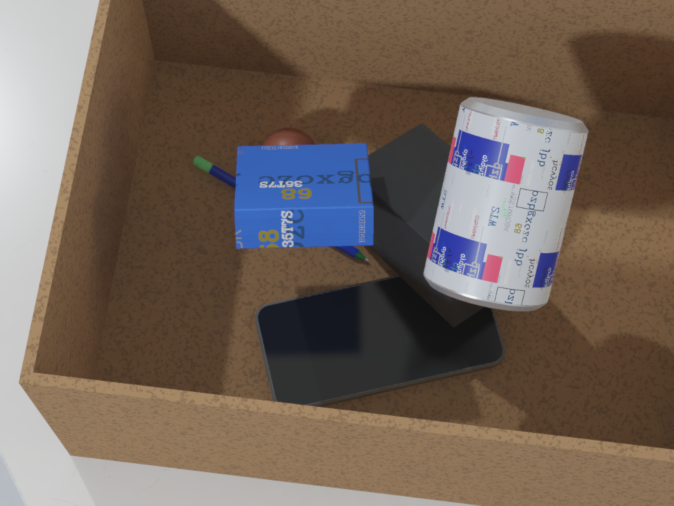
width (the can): 7.3 cm.
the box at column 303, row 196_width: 8.1 cm.
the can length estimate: 11.6 cm.
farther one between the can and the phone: The phone.
